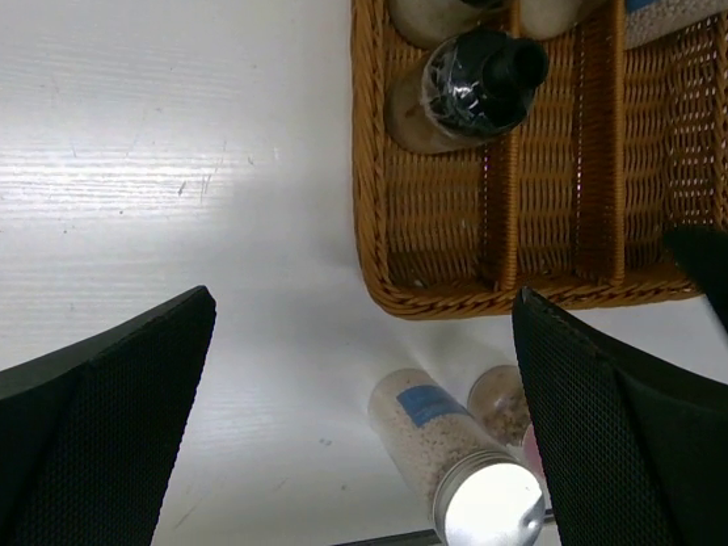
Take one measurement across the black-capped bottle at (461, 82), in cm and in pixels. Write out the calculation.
Physical span ≈ 5.8 cm
Edges: (442, 43), (490, 140)
Apparent span = √((490 - 442)² + (140 - 43)²) = 108 px
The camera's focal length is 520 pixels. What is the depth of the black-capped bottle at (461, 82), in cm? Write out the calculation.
Distance from the camera = focal length × physical span / apparent span = 520 × 5.8 / 108 = 27.9 cm
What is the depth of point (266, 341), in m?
0.368
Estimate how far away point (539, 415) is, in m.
0.120
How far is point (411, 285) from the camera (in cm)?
38.4
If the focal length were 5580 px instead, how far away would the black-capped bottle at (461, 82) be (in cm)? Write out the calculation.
Distance from the camera = focal length × physical span / apparent span = 5580 × 5.8 / 108 = 299.7 cm
